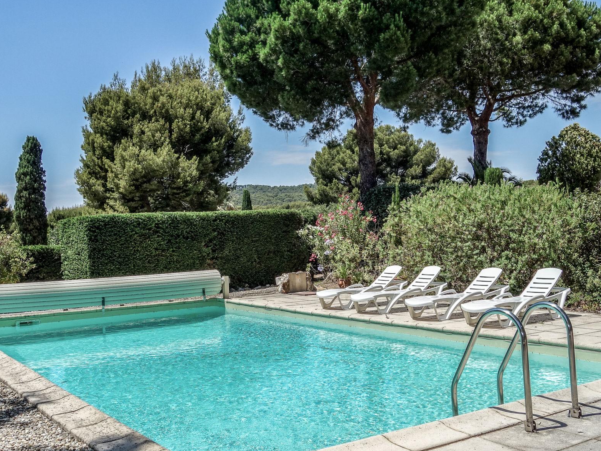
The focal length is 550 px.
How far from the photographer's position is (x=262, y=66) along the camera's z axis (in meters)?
17.5

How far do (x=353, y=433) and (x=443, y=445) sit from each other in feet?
5.64

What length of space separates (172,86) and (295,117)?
38.1 feet

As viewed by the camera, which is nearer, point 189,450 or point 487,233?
point 189,450

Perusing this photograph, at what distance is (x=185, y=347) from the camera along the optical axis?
9.55 metres

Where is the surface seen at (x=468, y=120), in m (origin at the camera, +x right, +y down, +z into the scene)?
(7.28, -4.57, 23.64)

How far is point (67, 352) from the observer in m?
9.60

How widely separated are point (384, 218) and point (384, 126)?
2474cm

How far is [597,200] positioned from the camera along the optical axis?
32.8 ft

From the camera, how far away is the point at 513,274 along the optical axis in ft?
32.8

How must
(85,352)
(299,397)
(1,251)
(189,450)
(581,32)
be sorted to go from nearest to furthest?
(189,450) → (299,397) → (85,352) → (1,251) → (581,32)

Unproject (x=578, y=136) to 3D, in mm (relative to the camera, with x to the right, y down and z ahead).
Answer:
(10109, -3251, 19670)

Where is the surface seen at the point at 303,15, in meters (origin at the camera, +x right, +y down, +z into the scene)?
(0.10, -5.92, 15.40)

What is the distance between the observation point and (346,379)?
697 centimetres

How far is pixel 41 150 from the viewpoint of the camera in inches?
753

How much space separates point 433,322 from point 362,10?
9544 mm

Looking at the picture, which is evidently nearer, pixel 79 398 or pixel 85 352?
pixel 79 398

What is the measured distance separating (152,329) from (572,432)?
933 centimetres

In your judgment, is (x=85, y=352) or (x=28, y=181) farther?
(x=28, y=181)

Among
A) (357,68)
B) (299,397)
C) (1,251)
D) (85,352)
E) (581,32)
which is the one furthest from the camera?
(581,32)

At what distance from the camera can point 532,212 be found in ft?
33.8

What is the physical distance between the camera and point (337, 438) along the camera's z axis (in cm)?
503

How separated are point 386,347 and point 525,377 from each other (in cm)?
485
